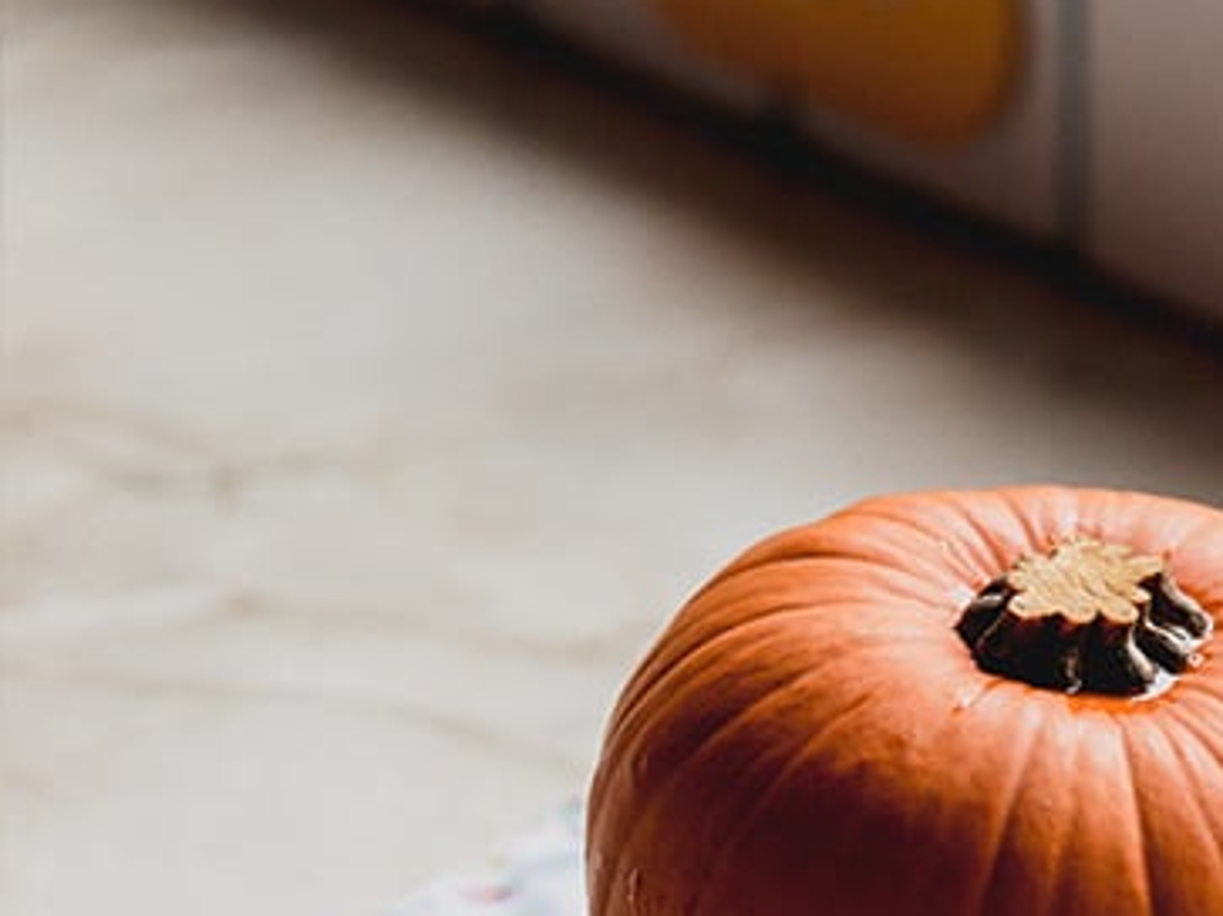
(1) I'd like the distance from the camera to the pumpkin stem near (1086,621). I need it in m. Answer in a sentence.
Solution: It's about 1.112 metres away.
(2) I'd like the distance from the camera to point (261,910). I need it in m. Answer in a sentence.
Solution: It's about 1.268 metres away.
(3) I'd like the distance from the camera to point (779,601). I need it in m. Answer in a sentence.
Solution: It's about 1.131 metres away.
(4) I'd like the distance from the camera to point (773,887). I need it in m. Answer in a sentence.
Solution: It's about 1.095 metres away.
(5) I'd like the distance from the camera to point (806,597). I need it in m. Answer in a sentence.
Solution: It's about 1.131 metres away.
